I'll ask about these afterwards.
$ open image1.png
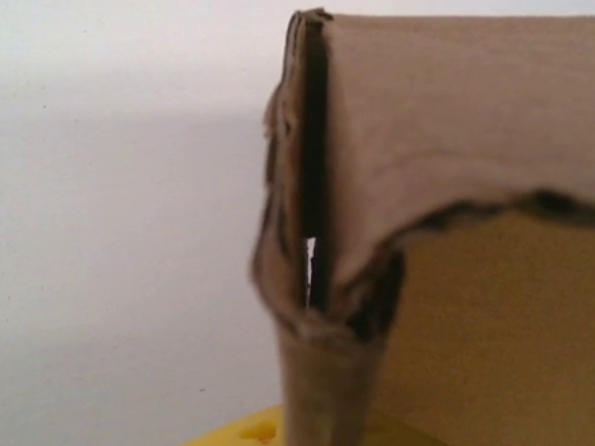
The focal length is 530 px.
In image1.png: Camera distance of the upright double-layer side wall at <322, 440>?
7.6 cm.
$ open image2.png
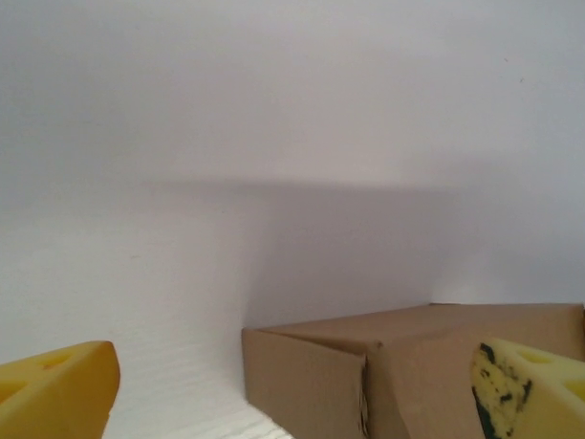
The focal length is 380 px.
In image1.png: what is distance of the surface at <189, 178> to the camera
16.8 cm from the camera.
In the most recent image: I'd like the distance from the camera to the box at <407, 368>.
The box at <407, 368> sits about 13.7 cm away.
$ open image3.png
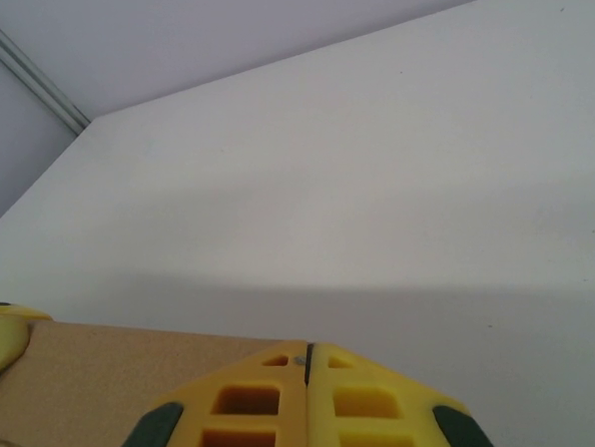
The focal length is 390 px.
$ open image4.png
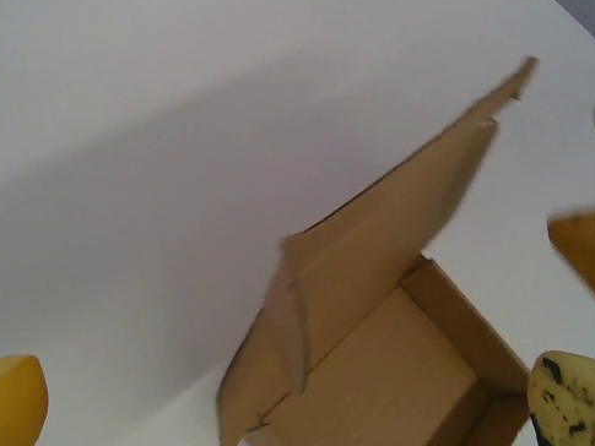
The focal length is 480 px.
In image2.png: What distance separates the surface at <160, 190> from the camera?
19.1 cm.
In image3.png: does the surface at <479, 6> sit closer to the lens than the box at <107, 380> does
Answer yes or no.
no
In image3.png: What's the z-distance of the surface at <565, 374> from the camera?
The depth is 15.1 cm.
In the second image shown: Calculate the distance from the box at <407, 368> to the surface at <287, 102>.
Roughly 16.8 cm in a straight line.
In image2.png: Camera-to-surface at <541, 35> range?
That's 41.7 cm.
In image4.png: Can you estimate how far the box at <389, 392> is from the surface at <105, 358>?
That's roughly 17.0 cm.
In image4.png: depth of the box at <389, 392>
Roughly 30.5 cm.
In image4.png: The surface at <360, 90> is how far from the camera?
Depth: 41.5 cm.
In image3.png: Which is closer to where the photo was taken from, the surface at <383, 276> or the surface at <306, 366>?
The surface at <306, 366> is closest.
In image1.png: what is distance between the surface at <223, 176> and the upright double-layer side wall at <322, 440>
Around 10.9 cm.
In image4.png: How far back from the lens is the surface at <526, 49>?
Looks like 53.7 cm.
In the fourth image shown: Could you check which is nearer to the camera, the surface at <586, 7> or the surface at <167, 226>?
That's the surface at <167, 226>.
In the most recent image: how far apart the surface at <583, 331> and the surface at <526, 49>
Close to 32.1 cm.
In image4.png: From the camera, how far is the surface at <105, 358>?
That's 25.6 cm.
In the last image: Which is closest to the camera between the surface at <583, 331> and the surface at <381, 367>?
the surface at <381, 367>
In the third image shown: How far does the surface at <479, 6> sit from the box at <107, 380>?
Looks like 42.0 cm.
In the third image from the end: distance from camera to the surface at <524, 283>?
It's about 35.0 cm away.
